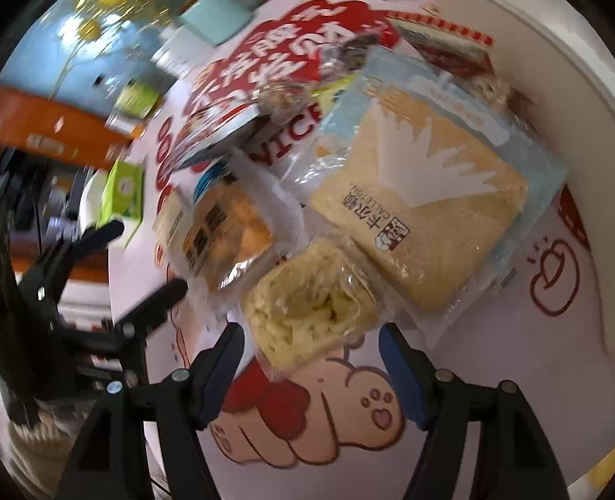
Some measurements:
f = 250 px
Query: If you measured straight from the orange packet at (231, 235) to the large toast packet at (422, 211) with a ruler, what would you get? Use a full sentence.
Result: A string stretched from the orange packet at (231, 235) to the large toast packet at (422, 211) would measure 4.6 inches.
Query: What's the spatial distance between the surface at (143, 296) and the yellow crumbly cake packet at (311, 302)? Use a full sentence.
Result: As the crow flies, the surface at (143, 296) to the yellow crumbly cake packet at (311, 302) is 11.9 inches.
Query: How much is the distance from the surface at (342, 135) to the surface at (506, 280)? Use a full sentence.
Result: The segment joining the surface at (342, 135) and the surface at (506, 280) has a length of 5.1 inches.
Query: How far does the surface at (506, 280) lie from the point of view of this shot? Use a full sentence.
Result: The camera sees the surface at (506, 280) at a depth of 4.1 inches.
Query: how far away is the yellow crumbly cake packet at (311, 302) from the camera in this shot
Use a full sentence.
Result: Judging by eye, the yellow crumbly cake packet at (311, 302) is 5.1 inches from the camera.
